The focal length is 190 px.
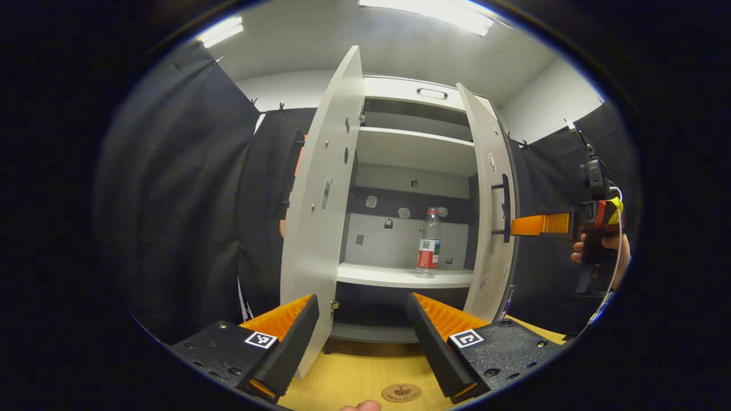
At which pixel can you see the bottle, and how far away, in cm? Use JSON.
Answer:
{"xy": [429, 242], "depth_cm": 46.7}

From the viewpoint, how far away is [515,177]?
384mm

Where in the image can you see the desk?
[354, 379]

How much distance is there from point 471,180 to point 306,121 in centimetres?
100.2

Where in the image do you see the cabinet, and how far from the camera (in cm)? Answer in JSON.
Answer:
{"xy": [414, 151], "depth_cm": 58.0}

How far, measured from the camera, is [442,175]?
0.723m

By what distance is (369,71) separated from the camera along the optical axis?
1.394 meters

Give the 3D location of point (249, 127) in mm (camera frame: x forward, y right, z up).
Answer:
(889, -725, 581)

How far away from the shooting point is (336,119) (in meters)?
0.256

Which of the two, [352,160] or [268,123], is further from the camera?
[268,123]

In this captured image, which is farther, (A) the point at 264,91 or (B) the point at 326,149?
(A) the point at 264,91

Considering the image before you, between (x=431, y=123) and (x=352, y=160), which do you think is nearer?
(x=352, y=160)

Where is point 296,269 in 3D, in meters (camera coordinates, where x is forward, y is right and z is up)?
(0.177, -0.073, -0.075)

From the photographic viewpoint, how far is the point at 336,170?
30.5cm

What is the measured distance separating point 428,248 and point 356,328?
342mm

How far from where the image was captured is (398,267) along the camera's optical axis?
630mm

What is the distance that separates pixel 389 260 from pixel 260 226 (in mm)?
707

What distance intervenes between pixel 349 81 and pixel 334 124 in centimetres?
14.4

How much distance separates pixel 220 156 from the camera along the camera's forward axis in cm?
65.6

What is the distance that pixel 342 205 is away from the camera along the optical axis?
389mm
